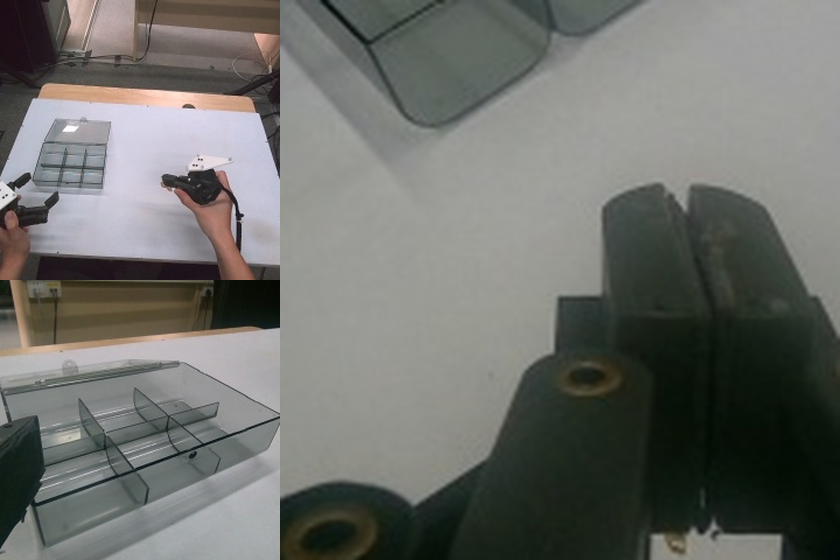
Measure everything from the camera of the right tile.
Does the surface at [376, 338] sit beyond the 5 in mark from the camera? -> Yes.
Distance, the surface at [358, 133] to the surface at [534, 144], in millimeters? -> 66 mm or so.
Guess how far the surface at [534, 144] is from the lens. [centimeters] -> Around 26 cm.
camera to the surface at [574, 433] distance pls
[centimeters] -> Roughly 7 cm from the viewpoint.
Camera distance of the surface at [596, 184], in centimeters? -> It's roughly 25 cm from the lens.
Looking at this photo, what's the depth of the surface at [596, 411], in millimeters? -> That's 71 mm.
